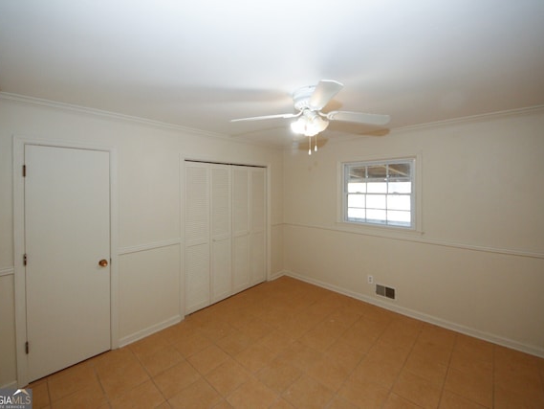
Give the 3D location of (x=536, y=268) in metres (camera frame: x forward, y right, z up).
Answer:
(2.36, 2.69, -0.65)

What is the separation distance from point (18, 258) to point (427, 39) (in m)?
3.37

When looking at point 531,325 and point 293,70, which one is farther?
point 531,325

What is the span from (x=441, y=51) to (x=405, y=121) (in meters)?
1.55

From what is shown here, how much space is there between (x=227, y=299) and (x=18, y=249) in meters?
2.44

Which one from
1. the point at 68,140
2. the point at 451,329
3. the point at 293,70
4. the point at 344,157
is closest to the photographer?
the point at 293,70

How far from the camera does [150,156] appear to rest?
2810mm

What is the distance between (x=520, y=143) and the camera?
240 cm

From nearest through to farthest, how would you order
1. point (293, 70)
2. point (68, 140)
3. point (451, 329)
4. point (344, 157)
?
point (293, 70) < point (68, 140) < point (451, 329) < point (344, 157)

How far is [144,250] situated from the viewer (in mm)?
2809

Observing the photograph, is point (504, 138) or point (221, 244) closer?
point (504, 138)

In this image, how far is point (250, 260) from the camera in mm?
4099

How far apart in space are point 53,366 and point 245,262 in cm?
242

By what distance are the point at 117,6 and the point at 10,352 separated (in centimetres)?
280

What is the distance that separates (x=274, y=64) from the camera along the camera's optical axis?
1.51 metres

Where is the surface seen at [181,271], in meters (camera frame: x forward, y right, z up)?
(3.14, -1.18, -0.87)

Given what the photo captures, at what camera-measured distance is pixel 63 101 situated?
2.16 meters

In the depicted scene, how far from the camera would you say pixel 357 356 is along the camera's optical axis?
95.2 inches

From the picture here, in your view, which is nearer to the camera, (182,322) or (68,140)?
(68,140)

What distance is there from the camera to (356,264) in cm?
365

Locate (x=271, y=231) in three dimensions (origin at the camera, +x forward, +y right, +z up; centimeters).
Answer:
(440, -1, -50)

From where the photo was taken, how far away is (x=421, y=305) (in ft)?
10.0

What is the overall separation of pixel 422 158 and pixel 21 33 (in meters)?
3.65
